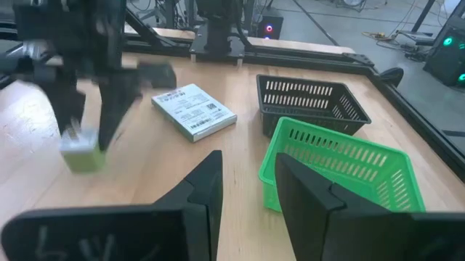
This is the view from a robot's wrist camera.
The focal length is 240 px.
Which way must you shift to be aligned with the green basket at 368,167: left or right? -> Hmm, right.
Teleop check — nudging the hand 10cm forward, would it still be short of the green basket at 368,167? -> Yes
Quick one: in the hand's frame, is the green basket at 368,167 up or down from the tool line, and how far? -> Go 9.1cm down.
